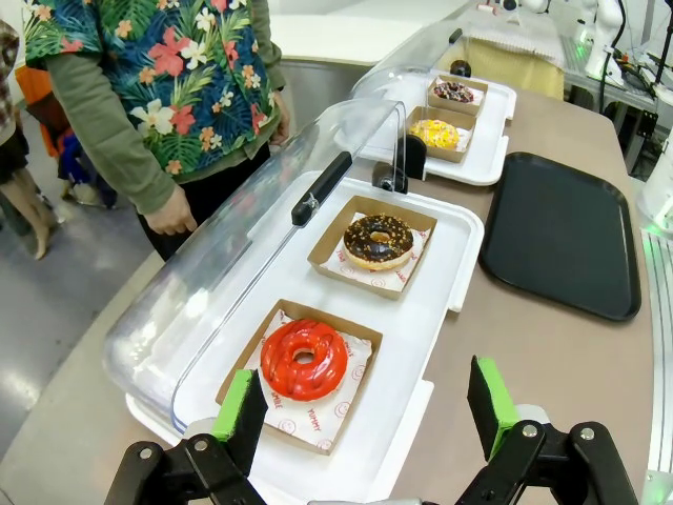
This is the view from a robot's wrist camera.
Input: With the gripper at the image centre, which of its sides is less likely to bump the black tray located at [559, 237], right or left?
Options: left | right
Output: left
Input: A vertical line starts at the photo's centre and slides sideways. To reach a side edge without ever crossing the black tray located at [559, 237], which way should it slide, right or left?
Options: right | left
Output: left
